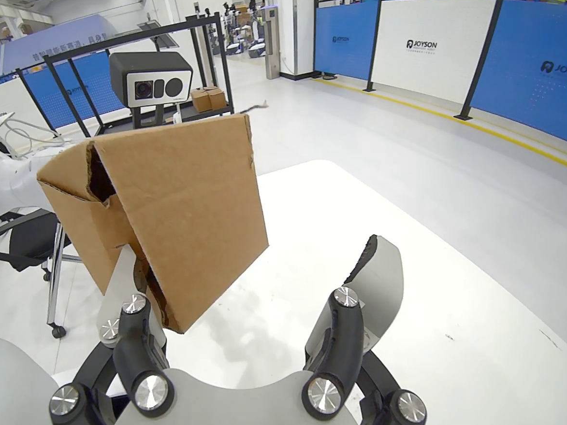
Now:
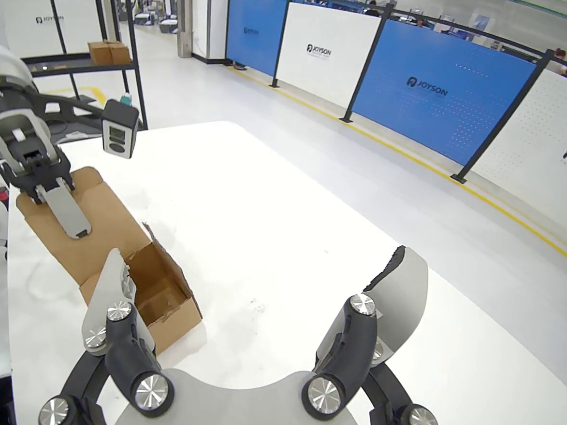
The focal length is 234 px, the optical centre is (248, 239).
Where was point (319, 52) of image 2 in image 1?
[422, 47]
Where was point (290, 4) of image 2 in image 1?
[383, 3]
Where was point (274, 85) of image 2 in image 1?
[369, 89]
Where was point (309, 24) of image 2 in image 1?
[406, 19]
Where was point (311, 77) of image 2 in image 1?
[412, 74]
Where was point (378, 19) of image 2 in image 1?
[493, 0]
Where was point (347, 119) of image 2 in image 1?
[465, 116]
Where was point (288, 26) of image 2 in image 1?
[382, 26]
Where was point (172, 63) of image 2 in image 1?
[261, 87]
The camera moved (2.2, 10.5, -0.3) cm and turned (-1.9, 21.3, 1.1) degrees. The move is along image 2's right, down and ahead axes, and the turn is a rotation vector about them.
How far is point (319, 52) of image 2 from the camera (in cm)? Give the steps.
Match in image 1: (422, 47)
Lens distortion: too large to triangulate
Depth ~ 269.1 cm
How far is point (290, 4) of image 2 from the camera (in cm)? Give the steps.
Match in image 1: (383, 3)
Lens distortion: too large to triangulate
Depth ~ 267.3 cm
